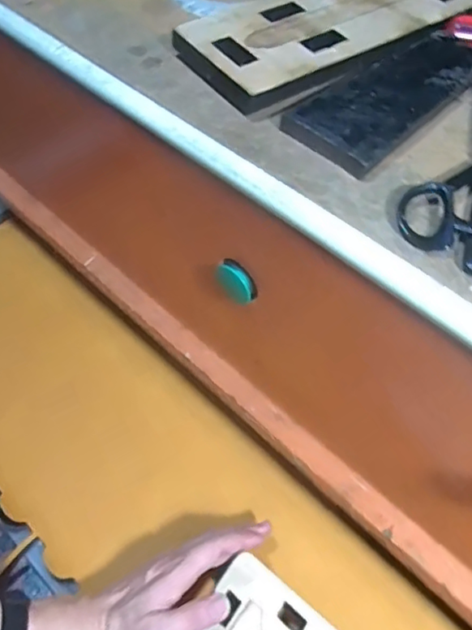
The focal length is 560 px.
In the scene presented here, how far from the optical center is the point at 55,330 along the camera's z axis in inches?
29.07

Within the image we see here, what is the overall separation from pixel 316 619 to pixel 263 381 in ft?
0.69

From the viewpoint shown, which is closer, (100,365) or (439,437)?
(439,437)

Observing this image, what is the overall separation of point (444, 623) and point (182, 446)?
0.31 m

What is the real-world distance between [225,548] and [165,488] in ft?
0.46

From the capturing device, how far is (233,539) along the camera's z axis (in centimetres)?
53.7

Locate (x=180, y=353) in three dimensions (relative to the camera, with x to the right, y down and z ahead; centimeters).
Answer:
(-6.1, 4.1, 61.8)

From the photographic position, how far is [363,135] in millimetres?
405

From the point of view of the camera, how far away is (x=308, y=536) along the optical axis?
62.0cm

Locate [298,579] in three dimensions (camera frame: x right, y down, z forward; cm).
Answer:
(6.2, 26.5, 60.3)

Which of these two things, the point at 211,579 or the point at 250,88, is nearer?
the point at 250,88

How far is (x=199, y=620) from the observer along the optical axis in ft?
1.61

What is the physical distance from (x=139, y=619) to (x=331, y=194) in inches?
14.84

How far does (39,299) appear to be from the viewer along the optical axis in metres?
0.75

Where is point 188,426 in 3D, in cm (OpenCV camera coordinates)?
(-5.7, 13.2, 68.5)

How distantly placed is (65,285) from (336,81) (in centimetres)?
46.0

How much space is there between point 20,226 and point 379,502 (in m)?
0.58

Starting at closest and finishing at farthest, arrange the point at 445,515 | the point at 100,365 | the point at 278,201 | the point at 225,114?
the point at 278,201 → the point at 225,114 → the point at 445,515 → the point at 100,365

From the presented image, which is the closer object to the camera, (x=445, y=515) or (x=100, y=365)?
(x=445, y=515)

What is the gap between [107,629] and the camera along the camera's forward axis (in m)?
0.49

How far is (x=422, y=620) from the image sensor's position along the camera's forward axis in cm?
58.0

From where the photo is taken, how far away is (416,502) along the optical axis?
0.51 metres

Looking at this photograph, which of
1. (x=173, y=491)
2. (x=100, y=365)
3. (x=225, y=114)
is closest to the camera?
(x=225, y=114)
